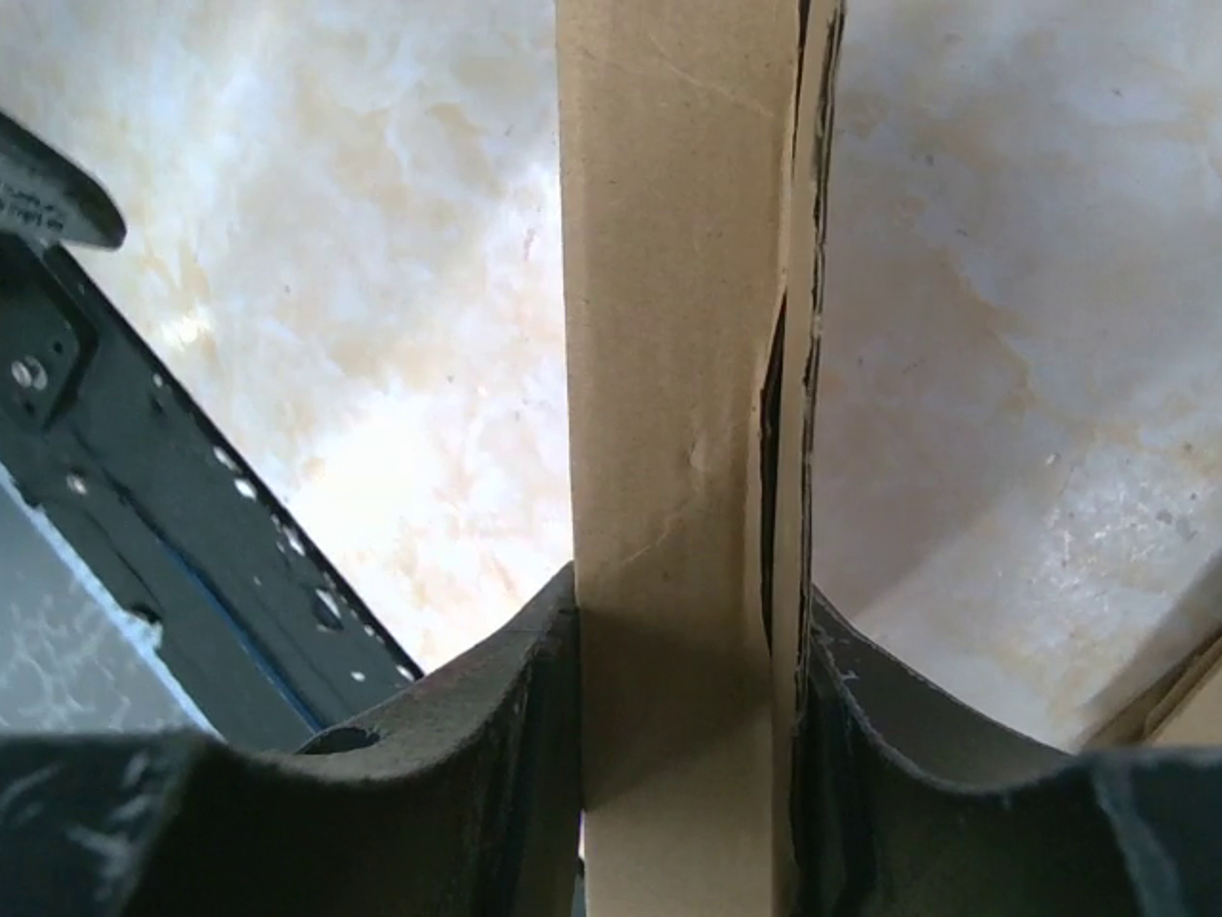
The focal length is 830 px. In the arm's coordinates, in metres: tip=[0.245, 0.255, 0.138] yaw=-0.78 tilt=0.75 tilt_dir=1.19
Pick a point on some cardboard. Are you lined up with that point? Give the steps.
Cardboard: at (695, 104)
Going straight down, the gripper lands at: (821, 458)
Offset right in the picture ≈ 0.015 m, after correcting for the viewing angle (in raw pixels, the point is left of the landing spot)
Offset up in the picture ≈ 0.071 m
Picture right, in the arm's axes = (cos(yaw), sin(yaw)) = (cos(-0.78), sin(-0.78)) = (0.711, -0.703)
Picture up, in the arm's axes = (-sin(yaw), cos(yaw)) = (0.703, 0.711)
Move = offset right × picture right + offset up × picture up = 0.015 × (0.711, -0.703) + 0.071 × (0.703, 0.711) = (0.061, 0.040) m
Target = tip + move = (0.245, 0.255) + (0.061, 0.040) = (0.306, 0.295) m
Distance to move = √(0.061² + 0.040²) = 0.073 m
Lined up (within 0.02 m)? 0.073 ≥ 0.02, so no
